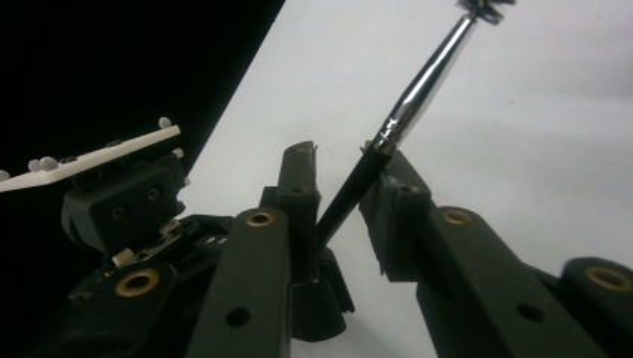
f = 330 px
1. Nearer to camera: point 532,51, or the thin pen at 396,130?
The thin pen at 396,130.
2. Depth difference? point 453,148 vs. point 121,231. (Unit: centimetres) A rough figure will do. Don't use digits.
Five centimetres.
3. I'm wondering how far the thin pen at 396,130 is from point 532,51. (Unit: centimetres) A rough figure will do. Don't use digits.
Sixteen centimetres.
4. Is point 503,218 or point 320,118 the nearer one?
Point 503,218.
